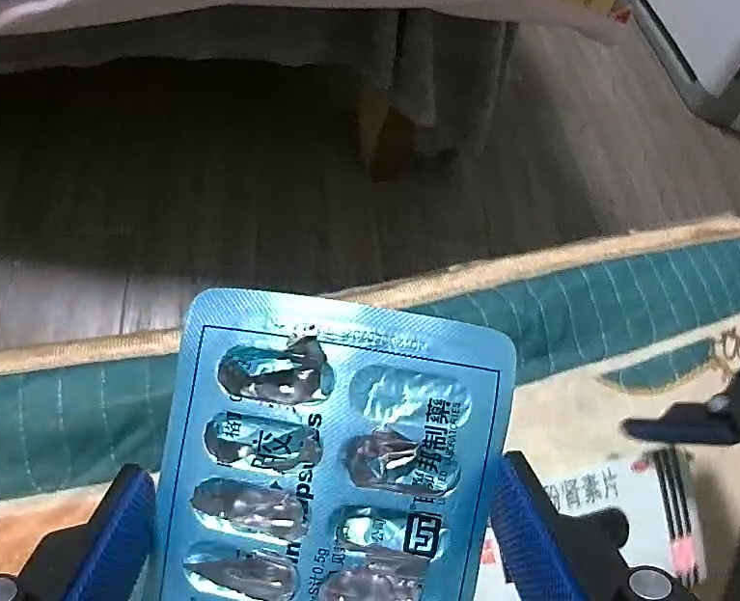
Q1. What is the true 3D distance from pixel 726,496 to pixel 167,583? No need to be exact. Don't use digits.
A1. Twenty-nine centimetres.

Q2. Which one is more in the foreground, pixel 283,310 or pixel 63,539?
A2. Pixel 63,539.

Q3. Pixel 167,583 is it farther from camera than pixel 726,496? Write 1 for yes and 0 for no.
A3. 0

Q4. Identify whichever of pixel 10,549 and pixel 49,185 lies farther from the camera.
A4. Pixel 49,185.

